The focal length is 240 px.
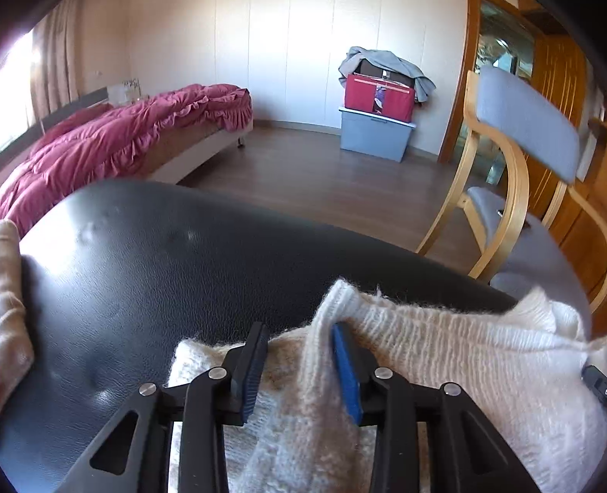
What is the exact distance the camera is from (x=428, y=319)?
127 mm

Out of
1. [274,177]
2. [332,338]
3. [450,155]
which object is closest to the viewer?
[332,338]

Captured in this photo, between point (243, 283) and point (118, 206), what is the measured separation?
212 millimetres

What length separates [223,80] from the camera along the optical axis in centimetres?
184.6

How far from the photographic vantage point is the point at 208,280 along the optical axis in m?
0.157

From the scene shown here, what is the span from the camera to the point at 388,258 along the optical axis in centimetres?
17.9

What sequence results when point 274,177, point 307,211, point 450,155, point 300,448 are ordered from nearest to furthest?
point 300,448
point 307,211
point 274,177
point 450,155

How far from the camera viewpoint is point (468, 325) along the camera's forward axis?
12.4cm

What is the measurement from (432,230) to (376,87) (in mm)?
1201

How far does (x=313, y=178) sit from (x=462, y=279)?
1287 millimetres

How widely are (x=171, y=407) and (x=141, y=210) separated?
228 mm

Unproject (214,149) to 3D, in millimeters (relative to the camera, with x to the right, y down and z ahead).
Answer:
(-520, -584, 1256)

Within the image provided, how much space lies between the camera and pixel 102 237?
7.25 inches

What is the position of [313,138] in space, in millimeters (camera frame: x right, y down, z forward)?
(90, -929, 1885)

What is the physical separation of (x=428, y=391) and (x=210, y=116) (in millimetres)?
1357

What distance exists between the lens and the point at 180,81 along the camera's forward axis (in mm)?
1880

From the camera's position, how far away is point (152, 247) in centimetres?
17.7

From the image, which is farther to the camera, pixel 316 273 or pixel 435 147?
pixel 435 147

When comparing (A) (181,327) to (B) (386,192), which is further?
(B) (386,192)

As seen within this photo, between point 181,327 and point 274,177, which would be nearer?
point 181,327

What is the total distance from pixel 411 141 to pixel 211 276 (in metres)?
2.183

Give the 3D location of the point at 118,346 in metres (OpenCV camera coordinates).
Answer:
(-0.124, 0.064, 0.111)

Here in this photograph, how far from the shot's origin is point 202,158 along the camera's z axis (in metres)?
1.173
